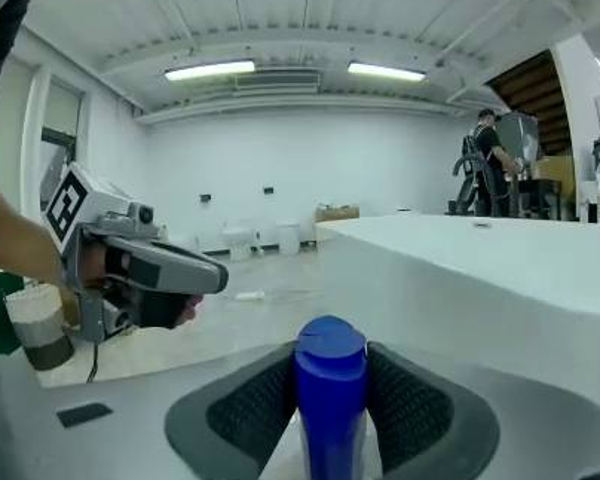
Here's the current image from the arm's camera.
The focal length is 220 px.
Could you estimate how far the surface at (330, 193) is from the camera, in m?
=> Maybe 4.021 meters.
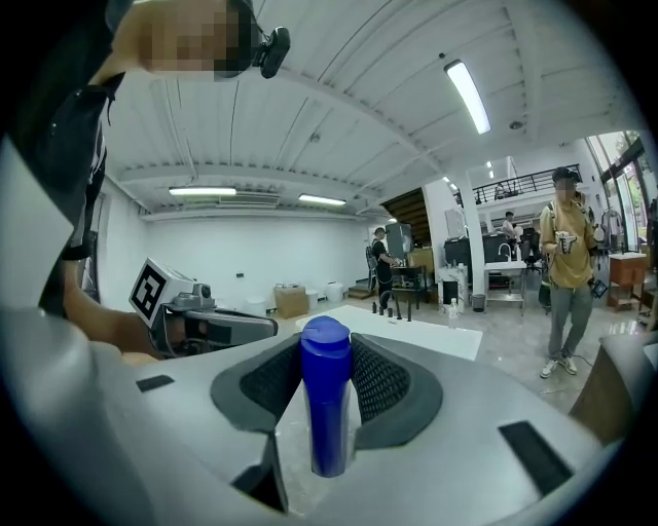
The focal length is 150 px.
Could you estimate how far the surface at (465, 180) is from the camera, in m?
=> Maybe 2.182 meters.
